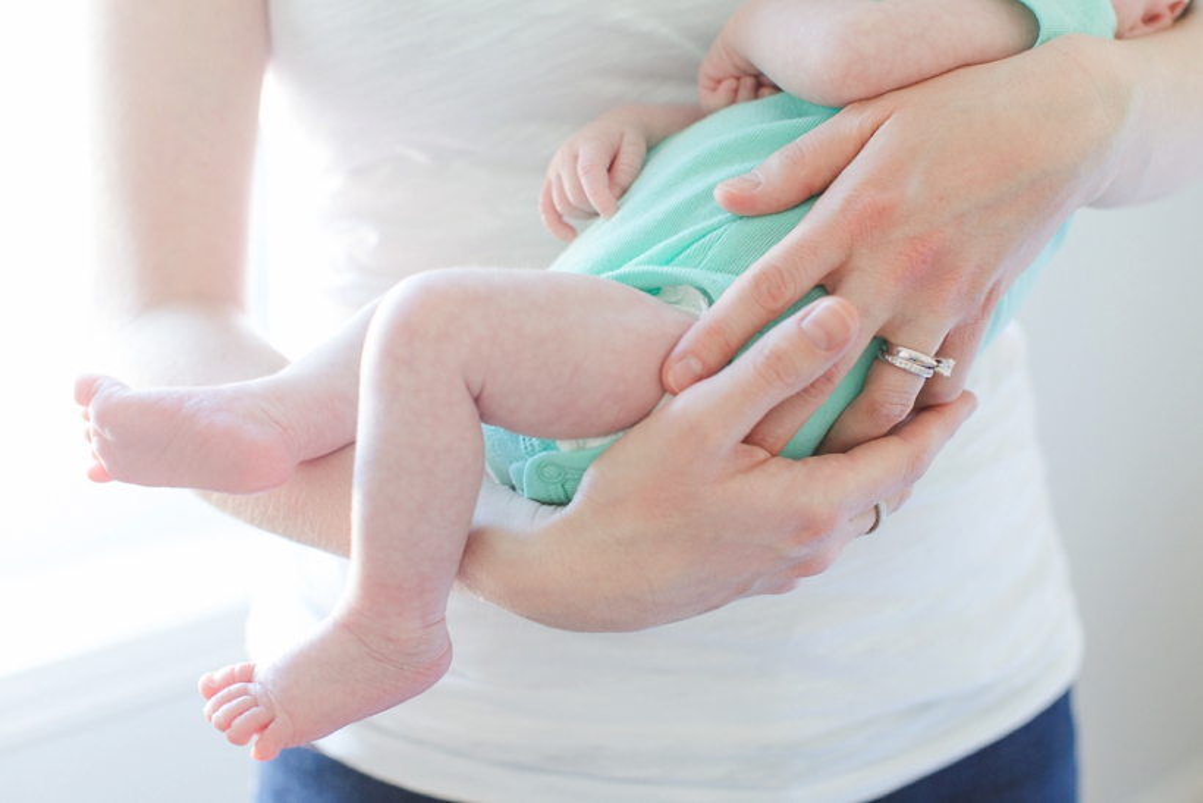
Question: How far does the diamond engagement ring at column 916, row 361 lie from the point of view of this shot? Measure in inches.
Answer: 16.5 in.

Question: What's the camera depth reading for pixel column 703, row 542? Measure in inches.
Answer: 16.0 in.

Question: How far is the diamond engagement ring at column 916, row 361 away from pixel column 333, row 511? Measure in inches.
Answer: 7.2 in.

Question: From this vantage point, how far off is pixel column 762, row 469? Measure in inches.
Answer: 16.0 in.

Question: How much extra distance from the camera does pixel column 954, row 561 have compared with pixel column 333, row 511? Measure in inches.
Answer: 2.9 in.

